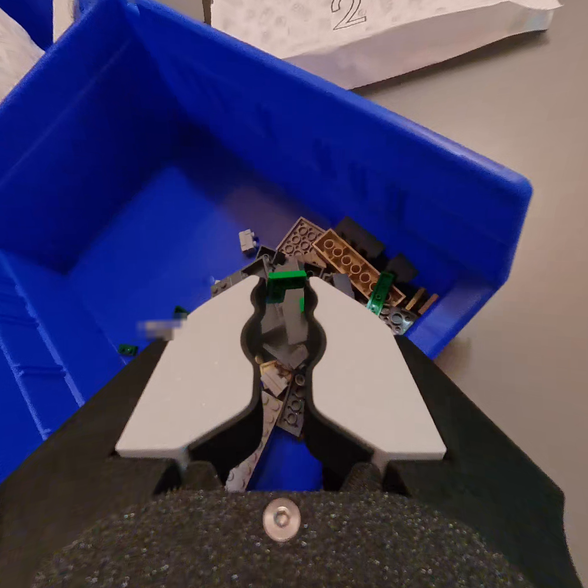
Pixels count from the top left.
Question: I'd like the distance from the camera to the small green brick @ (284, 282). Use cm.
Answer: Maybe 13.4 cm.

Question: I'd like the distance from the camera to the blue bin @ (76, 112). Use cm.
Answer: Maybe 23.1 cm.

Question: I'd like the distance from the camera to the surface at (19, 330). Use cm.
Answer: Maybe 19.3 cm.

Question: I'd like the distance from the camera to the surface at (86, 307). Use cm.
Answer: Maybe 26.9 cm.

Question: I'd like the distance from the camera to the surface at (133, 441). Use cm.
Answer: Maybe 6.2 cm.

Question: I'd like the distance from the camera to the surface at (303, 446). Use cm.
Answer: Maybe 17.8 cm.

